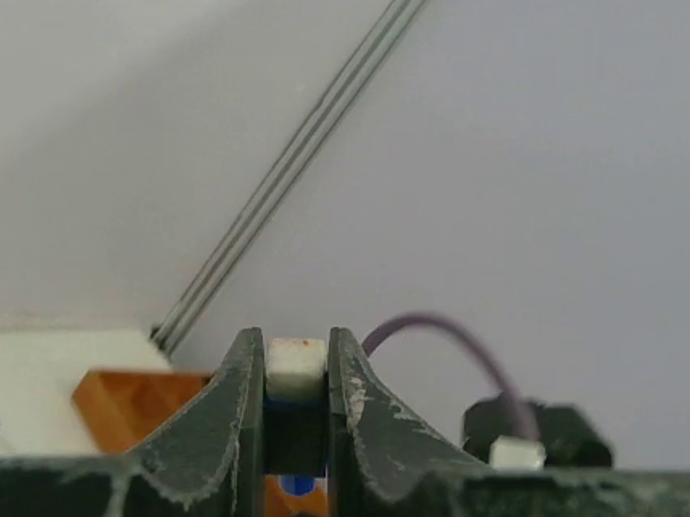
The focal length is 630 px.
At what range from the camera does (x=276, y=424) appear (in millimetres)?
119

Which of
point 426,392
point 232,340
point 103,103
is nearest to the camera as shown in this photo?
point 103,103

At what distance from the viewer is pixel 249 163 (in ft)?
2.95

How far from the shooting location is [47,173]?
25.49 inches

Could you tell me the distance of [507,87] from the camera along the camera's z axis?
83.6cm

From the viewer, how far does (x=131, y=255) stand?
0.84 meters

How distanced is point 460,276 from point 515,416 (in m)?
0.53

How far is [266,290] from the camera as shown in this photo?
3.139 ft

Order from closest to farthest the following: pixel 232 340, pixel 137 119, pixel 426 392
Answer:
pixel 137 119, pixel 426 392, pixel 232 340

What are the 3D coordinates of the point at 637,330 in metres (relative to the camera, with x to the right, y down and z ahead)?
(0.340, 0.085, 0.749)

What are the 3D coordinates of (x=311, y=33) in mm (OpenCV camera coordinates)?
(-44, -293, 814)

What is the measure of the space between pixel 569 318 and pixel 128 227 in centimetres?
56.5

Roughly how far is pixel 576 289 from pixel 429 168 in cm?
24.8

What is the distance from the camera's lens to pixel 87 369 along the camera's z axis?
2.593 ft

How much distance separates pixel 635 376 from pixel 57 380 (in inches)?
26.84

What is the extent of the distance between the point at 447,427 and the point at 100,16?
24.74 inches

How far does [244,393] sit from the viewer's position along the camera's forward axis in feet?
0.33

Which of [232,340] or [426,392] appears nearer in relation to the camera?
[426,392]

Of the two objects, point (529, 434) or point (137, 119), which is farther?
point (137, 119)

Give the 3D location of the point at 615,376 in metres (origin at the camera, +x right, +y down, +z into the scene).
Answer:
(0.316, 0.138, 0.754)

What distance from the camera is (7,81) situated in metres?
0.55

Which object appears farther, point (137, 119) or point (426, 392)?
point (426, 392)

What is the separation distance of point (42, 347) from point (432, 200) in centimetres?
54.2
